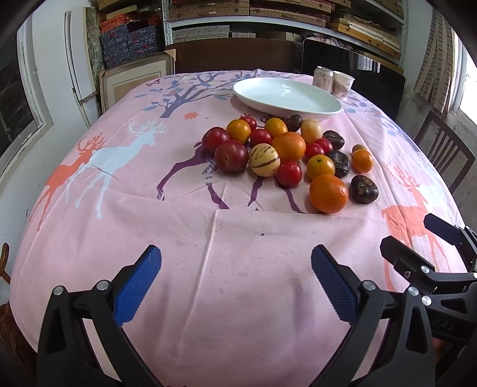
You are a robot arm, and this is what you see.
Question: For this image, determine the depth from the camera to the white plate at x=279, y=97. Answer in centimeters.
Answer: 40.2 centimeters

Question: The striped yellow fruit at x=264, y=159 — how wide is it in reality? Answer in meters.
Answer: 0.035 meters

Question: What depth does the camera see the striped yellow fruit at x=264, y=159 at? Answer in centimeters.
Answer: 19.9 centimeters

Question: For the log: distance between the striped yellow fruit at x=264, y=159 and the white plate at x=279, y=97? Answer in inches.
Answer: 11.8 inches

